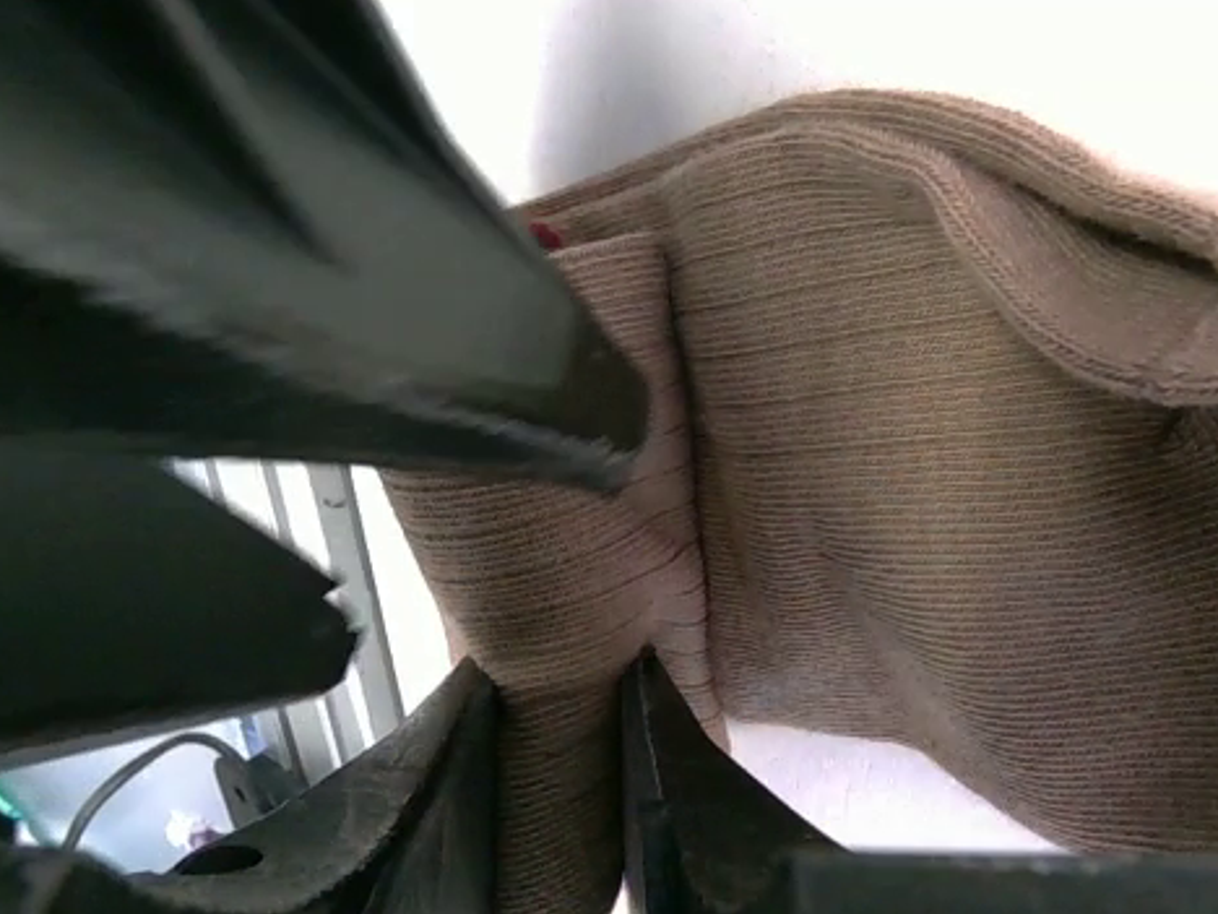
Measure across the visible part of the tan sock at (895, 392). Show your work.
True span ~ 7.9 cm
Endpoints: (860, 90), (940, 765)
Apparent span = sqrt((940 - 860)**2 + (765 - 90)**2) = 680 px
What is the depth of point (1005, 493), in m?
0.105
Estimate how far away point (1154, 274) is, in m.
0.089
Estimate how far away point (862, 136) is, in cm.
10.4
